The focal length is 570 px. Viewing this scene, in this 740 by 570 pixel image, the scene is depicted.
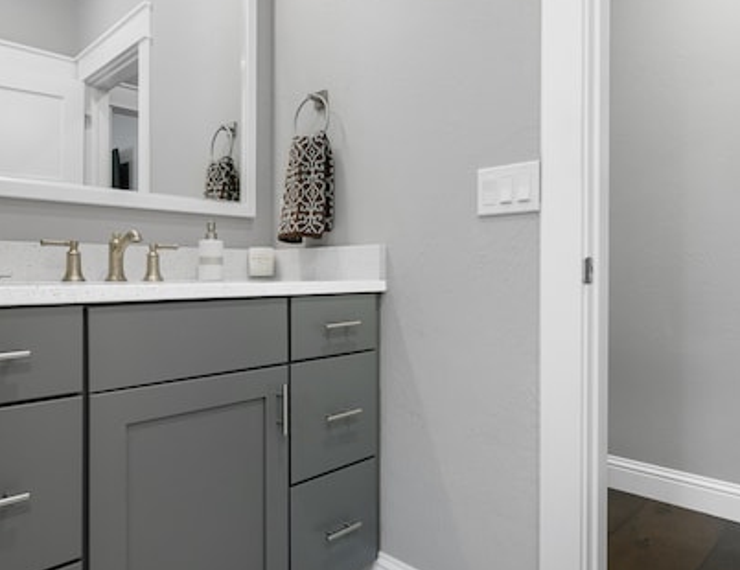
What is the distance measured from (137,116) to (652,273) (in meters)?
1.88

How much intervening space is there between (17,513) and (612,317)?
2.03m

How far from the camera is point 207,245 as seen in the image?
1698mm

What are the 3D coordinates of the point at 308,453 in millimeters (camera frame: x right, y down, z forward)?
(-143, 407, 1394)

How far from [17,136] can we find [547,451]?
147cm

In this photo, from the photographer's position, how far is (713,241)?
1968mm

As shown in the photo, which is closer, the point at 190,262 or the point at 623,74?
the point at 190,262

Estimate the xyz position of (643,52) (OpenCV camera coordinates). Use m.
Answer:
(1.09, -0.93, 2.14)

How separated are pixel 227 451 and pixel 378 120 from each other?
37.0 inches

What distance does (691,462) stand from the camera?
79.6 inches

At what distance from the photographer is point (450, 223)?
140cm

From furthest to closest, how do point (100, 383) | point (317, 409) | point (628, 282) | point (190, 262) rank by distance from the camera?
point (628, 282) > point (190, 262) > point (317, 409) > point (100, 383)

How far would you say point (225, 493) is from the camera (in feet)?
4.07

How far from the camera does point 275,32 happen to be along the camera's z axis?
193 centimetres

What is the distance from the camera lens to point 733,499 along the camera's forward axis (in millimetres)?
1902

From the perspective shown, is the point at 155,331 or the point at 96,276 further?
the point at 96,276

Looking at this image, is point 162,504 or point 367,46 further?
point 367,46

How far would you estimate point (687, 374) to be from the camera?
80.1 inches

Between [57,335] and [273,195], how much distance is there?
1032 mm

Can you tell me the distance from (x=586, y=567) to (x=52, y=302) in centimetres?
112

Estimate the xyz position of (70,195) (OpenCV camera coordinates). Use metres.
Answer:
(-0.76, -0.23, 1.54)

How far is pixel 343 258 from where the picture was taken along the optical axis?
1671 millimetres

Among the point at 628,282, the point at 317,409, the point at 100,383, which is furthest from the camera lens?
the point at 628,282
